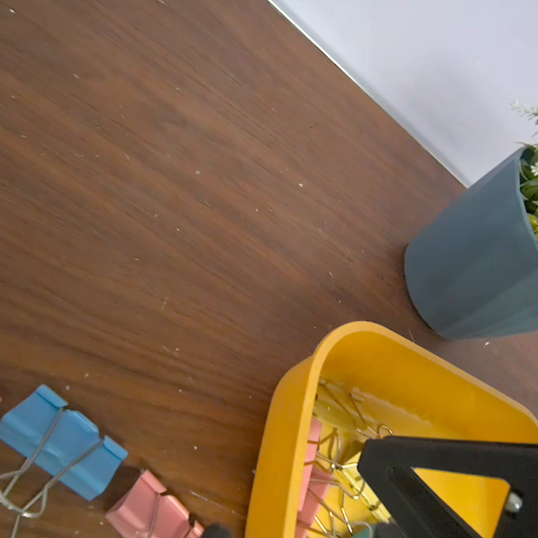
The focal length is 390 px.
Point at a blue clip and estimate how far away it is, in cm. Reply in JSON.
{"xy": [26, 422], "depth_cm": 17.0}
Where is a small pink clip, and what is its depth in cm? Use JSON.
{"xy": [130, 515], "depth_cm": 17.8}
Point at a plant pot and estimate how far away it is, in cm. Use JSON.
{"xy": [479, 278], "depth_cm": 29.7}
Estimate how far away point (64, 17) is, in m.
0.252
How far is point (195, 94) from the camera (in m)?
0.294
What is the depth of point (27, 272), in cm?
20.0
